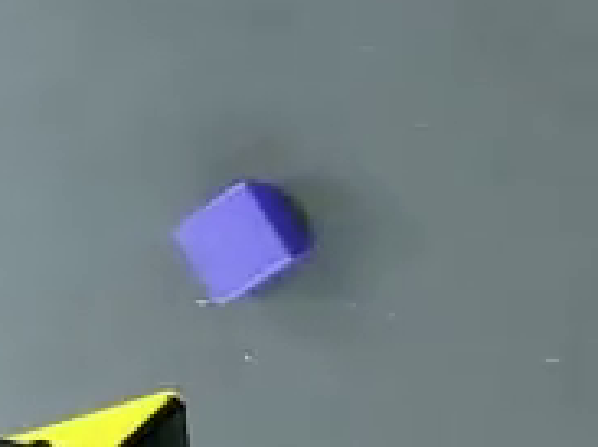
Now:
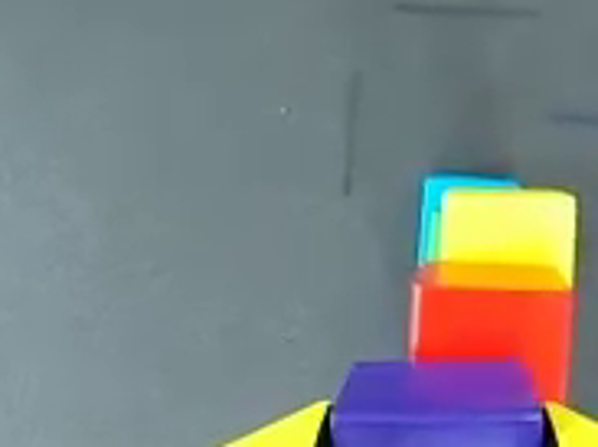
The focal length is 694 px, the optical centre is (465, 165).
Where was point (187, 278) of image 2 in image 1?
[498, 140]
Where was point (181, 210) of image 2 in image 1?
[497, 66]
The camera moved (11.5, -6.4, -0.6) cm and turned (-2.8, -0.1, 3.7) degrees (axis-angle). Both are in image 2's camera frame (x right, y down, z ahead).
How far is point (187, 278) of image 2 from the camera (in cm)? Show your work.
Match in image 1: (498, 140)
Lens distortion: too large to triangulate
Estimated depth: about 24.3 cm
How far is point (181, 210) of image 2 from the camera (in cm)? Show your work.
Match in image 1: (497, 66)
Lens distortion: too large to triangulate
Estimated depth: about 24.3 cm
